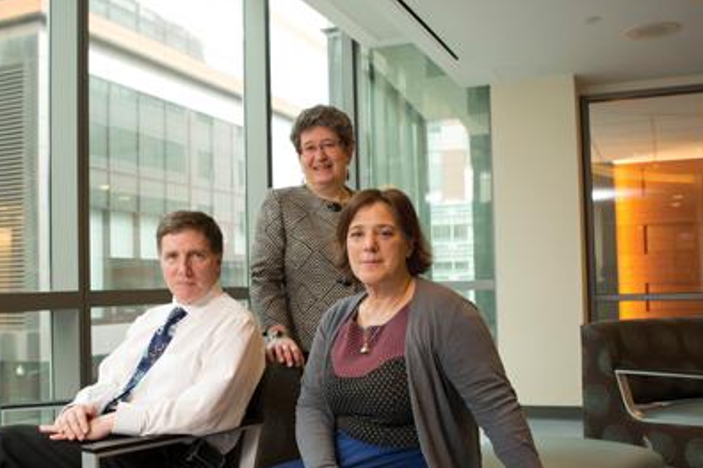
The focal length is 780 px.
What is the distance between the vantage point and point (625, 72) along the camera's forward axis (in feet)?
21.6

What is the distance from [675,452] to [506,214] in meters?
3.39

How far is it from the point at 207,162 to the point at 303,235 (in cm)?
234

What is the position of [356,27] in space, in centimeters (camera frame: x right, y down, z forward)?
(4, -169, 640)

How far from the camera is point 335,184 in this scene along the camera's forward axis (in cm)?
263

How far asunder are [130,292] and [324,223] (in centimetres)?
146

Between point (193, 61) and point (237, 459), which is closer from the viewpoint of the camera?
point (237, 459)

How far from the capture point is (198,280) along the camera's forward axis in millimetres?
2410

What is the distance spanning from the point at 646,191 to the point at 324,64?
3003 millimetres

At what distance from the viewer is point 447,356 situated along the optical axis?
177 cm

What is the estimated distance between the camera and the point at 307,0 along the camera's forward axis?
5.44 metres

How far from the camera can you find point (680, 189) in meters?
6.79

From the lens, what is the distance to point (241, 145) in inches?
207

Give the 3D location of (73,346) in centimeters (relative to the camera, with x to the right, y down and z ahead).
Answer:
(-121, 49, 334)

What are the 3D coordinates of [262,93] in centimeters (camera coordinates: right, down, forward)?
(-61, -96, 529)

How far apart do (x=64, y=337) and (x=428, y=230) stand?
4.22 meters

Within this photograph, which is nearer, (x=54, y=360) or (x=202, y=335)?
(x=202, y=335)

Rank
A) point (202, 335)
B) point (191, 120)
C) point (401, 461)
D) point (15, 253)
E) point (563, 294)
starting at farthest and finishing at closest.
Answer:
point (563, 294)
point (191, 120)
point (15, 253)
point (202, 335)
point (401, 461)

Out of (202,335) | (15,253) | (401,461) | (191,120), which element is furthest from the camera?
(191,120)

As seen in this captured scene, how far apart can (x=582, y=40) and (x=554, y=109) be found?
1.09 metres

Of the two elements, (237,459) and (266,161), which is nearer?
(237,459)

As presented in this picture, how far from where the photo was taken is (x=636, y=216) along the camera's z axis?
684 centimetres

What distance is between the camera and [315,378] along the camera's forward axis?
6.45 ft
